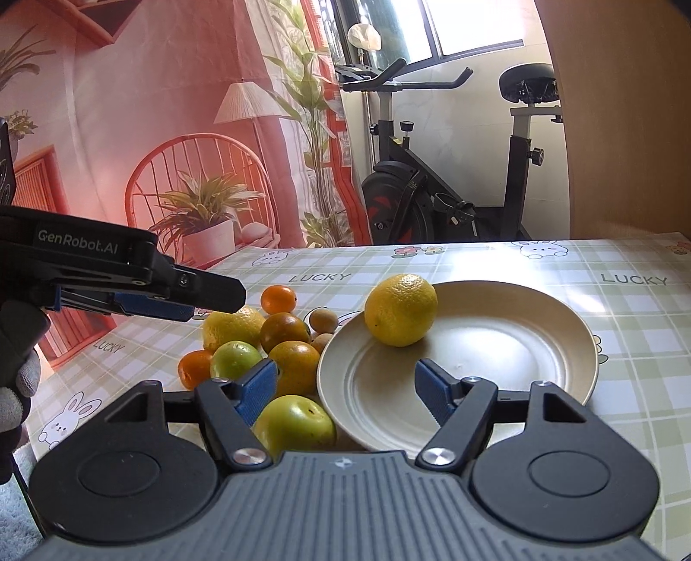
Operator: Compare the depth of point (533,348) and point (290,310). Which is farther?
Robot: Point (290,310)
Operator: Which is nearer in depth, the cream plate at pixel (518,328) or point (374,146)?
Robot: The cream plate at pixel (518,328)
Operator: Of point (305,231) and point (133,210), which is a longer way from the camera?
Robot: Point (305,231)
